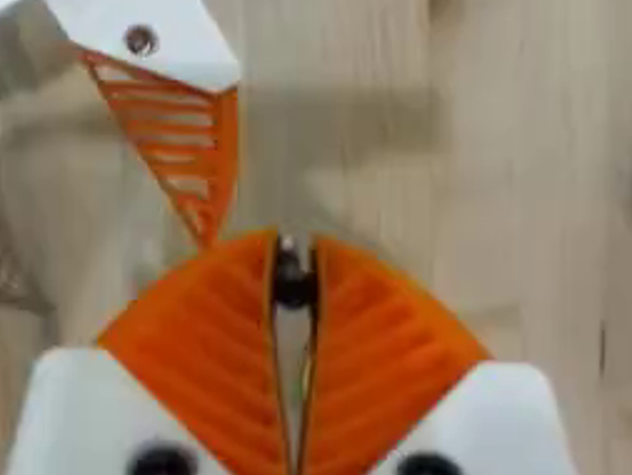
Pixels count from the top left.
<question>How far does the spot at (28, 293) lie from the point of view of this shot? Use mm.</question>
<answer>456 millimeters</answer>
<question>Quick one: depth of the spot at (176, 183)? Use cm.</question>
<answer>29.8 centimeters</answer>
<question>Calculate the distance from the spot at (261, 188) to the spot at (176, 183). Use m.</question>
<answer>0.166 meters</answer>
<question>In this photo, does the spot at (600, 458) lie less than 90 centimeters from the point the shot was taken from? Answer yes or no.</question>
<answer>yes</answer>
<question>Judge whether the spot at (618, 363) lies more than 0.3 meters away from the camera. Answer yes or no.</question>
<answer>yes</answer>
